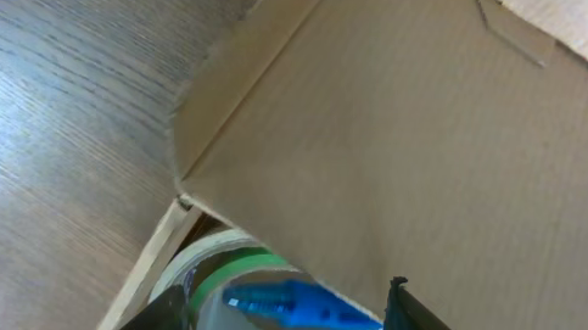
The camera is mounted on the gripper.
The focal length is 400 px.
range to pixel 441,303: 4.3 inches
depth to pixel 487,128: 5.3 inches
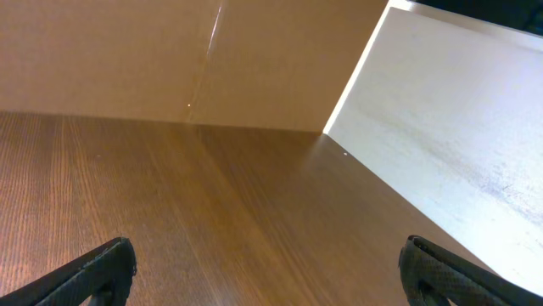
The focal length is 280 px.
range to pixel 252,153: 21.0 inches
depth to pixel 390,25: 26.2 inches
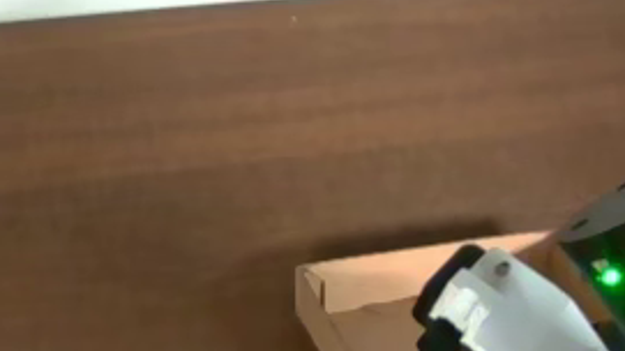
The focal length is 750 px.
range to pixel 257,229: 22.6 inches
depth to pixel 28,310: 19.9 inches
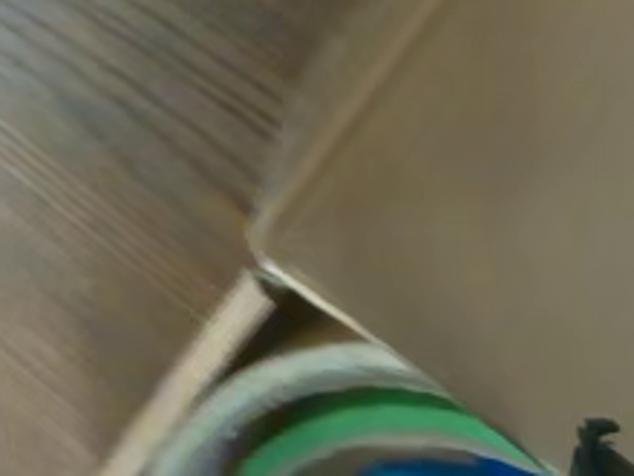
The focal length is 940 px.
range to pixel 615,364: 4.7 inches
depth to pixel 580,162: 5.0 inches
